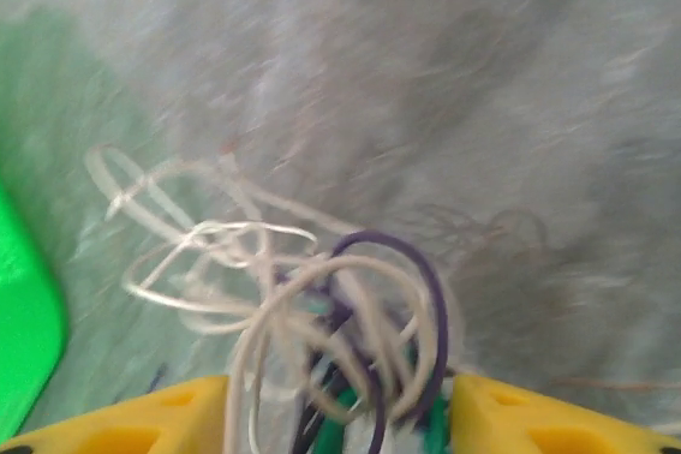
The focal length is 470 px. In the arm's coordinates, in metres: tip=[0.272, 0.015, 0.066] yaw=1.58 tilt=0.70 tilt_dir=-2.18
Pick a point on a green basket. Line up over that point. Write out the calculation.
Green basket: pixel (7, 302)
Spot straight below the gripper: (374, 375)
Gap right in the image ≈ -0.201 m
Gap up in the image ≈ -0.012 m (measured parallel to the ground, though from here the point appears above the landing spot)
Image right, in the arm's axes = (cos(yaw), sin(yaw)) = (cos(1.58), sin(1.58)) = (-0.009, 1.000)
Image up, in the arm's axes = (-sin(yaw), cos(yaw)) = (-1.000, -0.009)
Move = gap right × image right + gap up × image up = -0.201 × (-0.009, 1.000) + (-0.012) × (-1.000, -0.009) = (0.014, -0.201) m
Target = tip + move = (0.272, 0.015) + (0.014, -0.201) = (0.286, -0.186) m
Distance to move = √(0.014² + (-0.201)²) = 0.201 m
Already lined up (within 0.02 m)? 0.201 ≥ 0.02, so no
